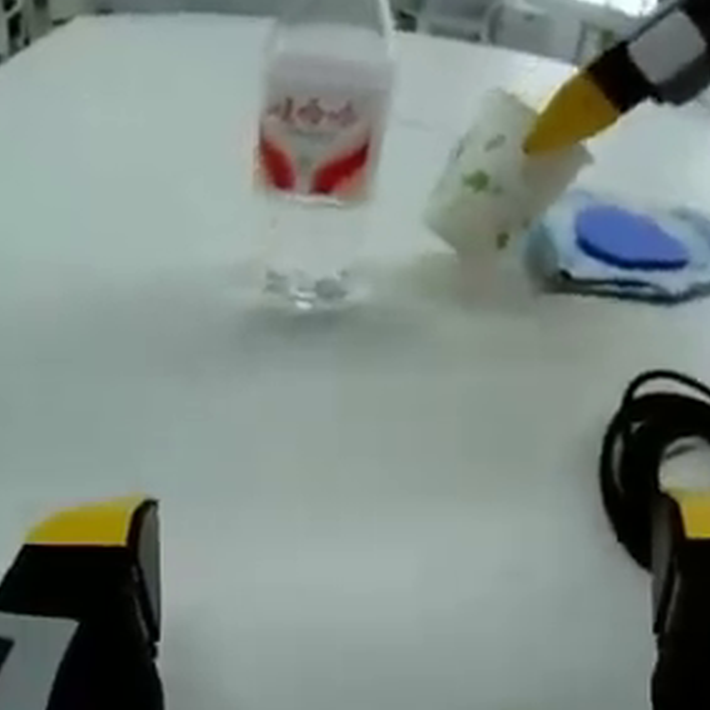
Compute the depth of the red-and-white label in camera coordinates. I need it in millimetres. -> approx. 200 mm
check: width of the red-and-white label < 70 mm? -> yes
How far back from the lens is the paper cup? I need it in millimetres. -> approx. 260 mm
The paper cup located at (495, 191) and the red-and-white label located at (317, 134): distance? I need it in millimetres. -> approx. 102 mm
